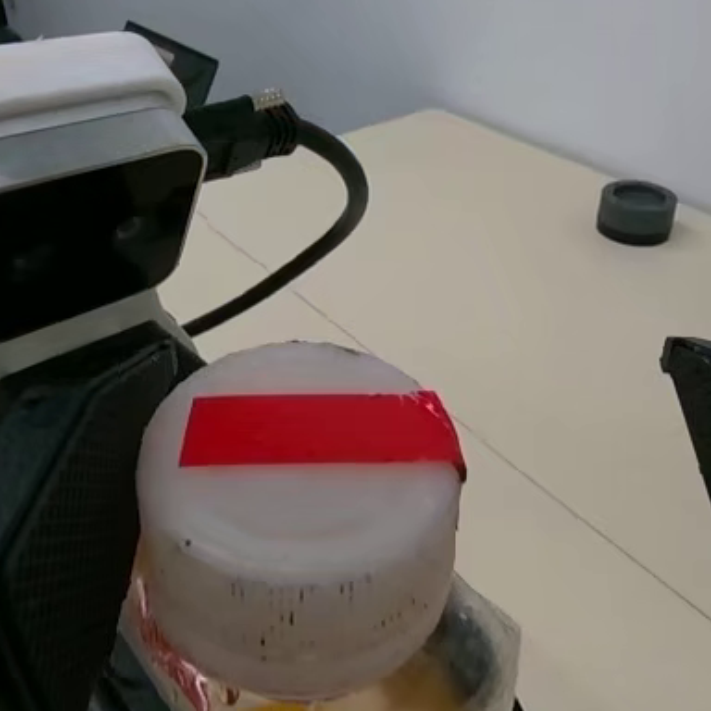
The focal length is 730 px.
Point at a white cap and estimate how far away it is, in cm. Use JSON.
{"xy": [300, 578], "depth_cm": 7.6}
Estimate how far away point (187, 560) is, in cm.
7.8
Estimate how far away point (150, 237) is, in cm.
12.7
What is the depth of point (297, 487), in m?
0.084
